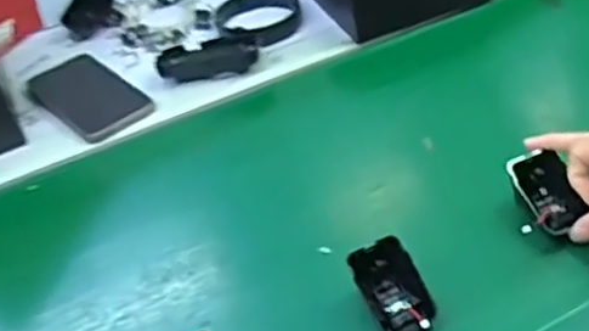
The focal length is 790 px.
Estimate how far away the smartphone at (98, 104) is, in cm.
82.7
